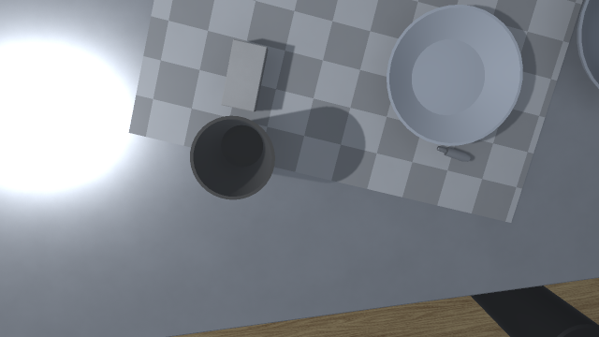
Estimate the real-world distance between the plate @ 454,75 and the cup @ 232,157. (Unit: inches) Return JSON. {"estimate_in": 10.4}
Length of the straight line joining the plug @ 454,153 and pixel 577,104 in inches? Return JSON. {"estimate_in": 6.2}
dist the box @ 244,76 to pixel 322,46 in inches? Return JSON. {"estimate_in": 3.8}
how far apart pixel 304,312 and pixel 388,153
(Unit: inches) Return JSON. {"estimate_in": 8.5}
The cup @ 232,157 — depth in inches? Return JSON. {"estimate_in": 20.0}
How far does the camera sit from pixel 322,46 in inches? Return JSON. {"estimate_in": 19.6}
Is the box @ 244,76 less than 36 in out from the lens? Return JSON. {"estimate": true}
